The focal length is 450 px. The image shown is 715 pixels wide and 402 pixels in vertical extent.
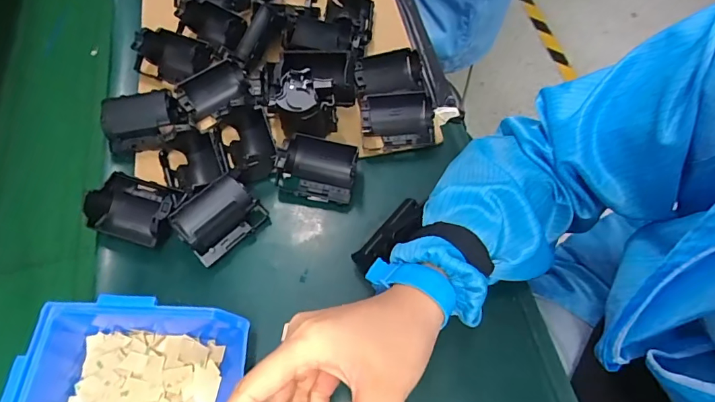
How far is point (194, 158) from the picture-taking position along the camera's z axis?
1.407ft

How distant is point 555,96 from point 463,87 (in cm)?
101.7

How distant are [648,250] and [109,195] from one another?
449mm

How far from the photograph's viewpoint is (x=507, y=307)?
37.5 centimetres

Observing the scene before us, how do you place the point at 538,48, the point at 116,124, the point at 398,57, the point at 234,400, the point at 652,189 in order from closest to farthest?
the point at 234,400
the point at 652,189
the point at 116,124
the point at 398,57
the point at 538,48

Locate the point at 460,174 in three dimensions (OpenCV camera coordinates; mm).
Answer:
(88, -23, 381)

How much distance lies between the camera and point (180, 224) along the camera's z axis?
364mm

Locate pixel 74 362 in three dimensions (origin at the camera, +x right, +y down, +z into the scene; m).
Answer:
(-0.214, 0.122, 0.339)

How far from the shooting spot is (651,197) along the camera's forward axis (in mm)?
329

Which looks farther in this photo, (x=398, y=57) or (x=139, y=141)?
(x=398, y=57)

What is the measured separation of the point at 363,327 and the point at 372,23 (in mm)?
380

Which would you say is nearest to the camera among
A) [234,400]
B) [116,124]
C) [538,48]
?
[234,400]

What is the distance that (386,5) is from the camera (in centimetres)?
53.0

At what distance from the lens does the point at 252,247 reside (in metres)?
0.408

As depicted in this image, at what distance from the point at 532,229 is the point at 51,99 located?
524mm

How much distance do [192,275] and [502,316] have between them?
10.60 inches

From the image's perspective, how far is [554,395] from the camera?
0.342 m

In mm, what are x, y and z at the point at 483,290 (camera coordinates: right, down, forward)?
(80, 57, 284)

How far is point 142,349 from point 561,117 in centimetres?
36.8

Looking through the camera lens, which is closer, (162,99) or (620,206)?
(620,206)

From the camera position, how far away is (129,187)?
15.88 inches

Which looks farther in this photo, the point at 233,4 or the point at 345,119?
the point at 233,4

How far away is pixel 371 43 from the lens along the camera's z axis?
0.510m
